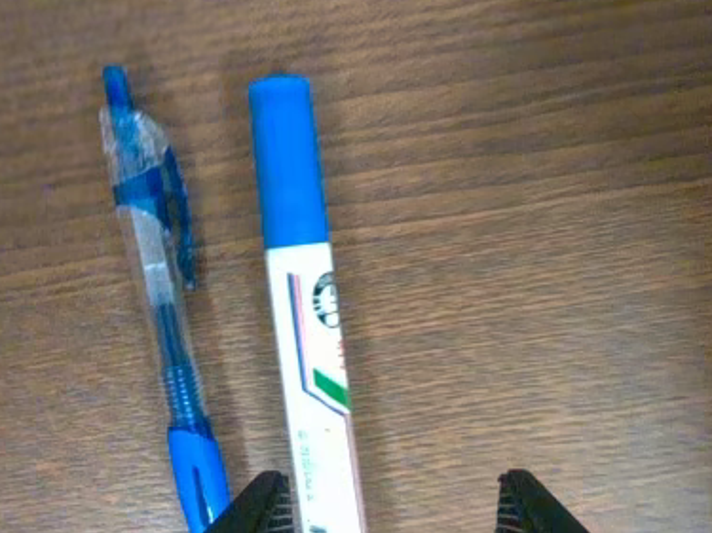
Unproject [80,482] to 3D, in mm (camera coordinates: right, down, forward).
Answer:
(-75, 59, 171)

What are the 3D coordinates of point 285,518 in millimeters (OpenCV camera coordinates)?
(-10, 37, 90)

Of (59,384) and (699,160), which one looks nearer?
(699,160)

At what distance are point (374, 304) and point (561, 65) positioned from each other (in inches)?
2.94

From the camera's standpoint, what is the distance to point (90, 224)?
166 mm

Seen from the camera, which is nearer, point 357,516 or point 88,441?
point 357,516

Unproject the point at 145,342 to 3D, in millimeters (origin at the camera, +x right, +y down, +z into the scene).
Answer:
(-55, 20, 166)

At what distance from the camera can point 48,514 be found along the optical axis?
0.173 metres

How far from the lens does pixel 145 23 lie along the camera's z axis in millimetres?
160

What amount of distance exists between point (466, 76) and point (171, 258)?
3.37 inches

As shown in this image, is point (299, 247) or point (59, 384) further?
point (59, 384)

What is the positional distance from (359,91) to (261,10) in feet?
0.104

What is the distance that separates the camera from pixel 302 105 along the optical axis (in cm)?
14.5

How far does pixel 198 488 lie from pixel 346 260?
0.222ft

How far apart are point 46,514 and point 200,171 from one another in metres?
0.104

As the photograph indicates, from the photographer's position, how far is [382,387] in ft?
0.521

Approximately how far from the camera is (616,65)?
0.479 ft

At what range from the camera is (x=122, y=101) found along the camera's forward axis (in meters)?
0.153

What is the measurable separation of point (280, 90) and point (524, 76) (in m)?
0.059

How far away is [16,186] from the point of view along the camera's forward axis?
0.168 m

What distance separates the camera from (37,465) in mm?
172
